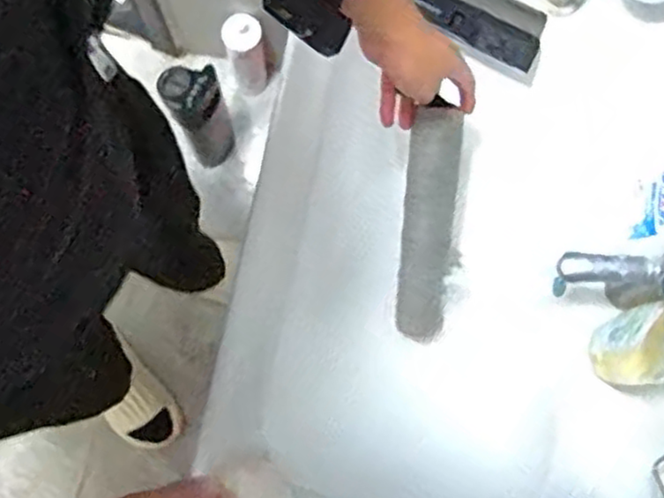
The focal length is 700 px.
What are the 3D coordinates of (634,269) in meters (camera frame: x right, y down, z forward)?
(0.272, 0.018, 0.628)

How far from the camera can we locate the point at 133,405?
1389mm

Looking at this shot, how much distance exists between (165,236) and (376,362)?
33.7 centimetres

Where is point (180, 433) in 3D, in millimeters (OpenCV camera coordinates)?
(-299, 363, 1384)

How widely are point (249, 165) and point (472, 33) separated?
0.85 metres

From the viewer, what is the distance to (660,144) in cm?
79.6

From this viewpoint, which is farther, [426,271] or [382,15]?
[426,271]

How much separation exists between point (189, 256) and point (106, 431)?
60.6 centimetres

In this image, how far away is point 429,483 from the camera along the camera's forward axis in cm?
73.9

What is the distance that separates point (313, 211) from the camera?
2.722 ft

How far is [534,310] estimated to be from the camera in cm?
82.0

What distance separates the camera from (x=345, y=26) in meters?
0.55

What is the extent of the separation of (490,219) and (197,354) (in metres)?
0.78

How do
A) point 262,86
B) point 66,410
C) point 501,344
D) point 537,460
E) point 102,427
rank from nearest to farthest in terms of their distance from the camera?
point 537,460 < point 501,344 < point 66,410 < point 102,427 < point 262,86

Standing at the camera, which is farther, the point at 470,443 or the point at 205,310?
the point at 205,310

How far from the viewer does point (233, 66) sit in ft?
4.90

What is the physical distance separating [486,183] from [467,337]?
0.20 meters

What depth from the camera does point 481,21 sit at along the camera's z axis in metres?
0.78

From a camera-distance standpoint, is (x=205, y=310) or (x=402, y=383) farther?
(x=205, y=310)

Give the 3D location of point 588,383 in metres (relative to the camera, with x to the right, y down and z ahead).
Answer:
(0.281, 0.147, 0.765)

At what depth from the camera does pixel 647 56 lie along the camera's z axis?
80.6 cm

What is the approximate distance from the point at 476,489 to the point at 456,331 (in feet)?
0.60

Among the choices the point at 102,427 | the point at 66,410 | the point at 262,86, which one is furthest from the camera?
the point at 262,86
